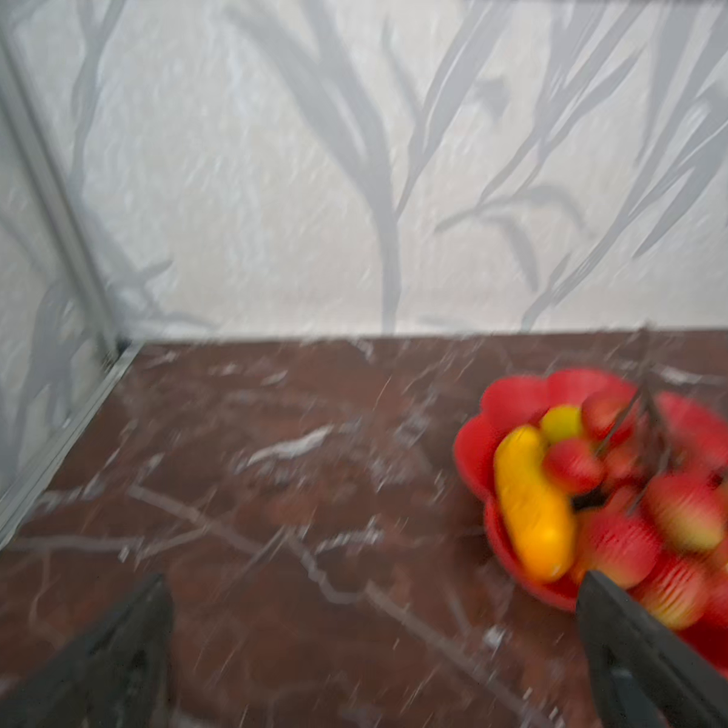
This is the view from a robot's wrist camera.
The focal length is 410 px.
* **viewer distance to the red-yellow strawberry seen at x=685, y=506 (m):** 0.237
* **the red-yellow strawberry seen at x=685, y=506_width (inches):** 1.5
